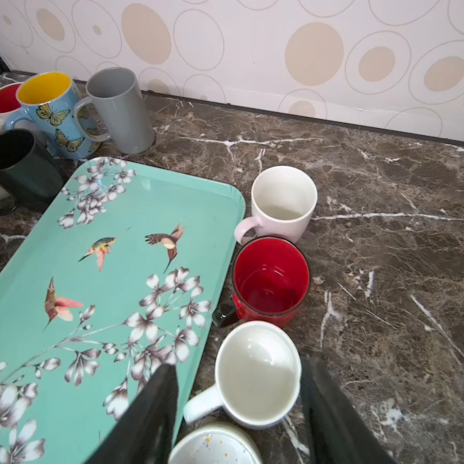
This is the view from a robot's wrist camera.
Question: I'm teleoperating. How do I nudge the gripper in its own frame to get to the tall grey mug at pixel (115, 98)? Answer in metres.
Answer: The hand-frame displacement from the fingertips to the tall grey mug at pixel (115, 98) is 0.194 m to the left, 0.061 m up and 0.387 m forward.

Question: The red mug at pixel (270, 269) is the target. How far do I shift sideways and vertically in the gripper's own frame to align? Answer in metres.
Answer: The sideways and vertical offset from the gripper's axis to the red mug at pixel (270, 269) is 0.040 m to the right and 0.124 m down.

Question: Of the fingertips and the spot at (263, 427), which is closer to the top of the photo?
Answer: The fingertips are closer to the top edge than the spot at (263, 427).

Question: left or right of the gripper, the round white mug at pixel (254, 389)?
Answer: From what I can see, right.

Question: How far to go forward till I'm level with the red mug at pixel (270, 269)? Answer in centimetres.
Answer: That'd be 23.0 cm.

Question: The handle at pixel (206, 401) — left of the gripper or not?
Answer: Yes.

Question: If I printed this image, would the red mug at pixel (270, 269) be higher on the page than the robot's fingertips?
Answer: Yes.

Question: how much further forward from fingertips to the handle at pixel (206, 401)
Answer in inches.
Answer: Roughly 3.6 in.

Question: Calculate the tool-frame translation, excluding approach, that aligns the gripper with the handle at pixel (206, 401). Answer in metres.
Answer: In the gripper's frame, pointing the fingers straight at the handle at pixel (206, 401) calls for a shift of 0.031 m to the left and 0.161 m down.

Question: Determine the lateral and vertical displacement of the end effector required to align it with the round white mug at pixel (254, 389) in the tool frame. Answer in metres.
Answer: The gripper should go 0.014 m to the right and 0.156 m down.

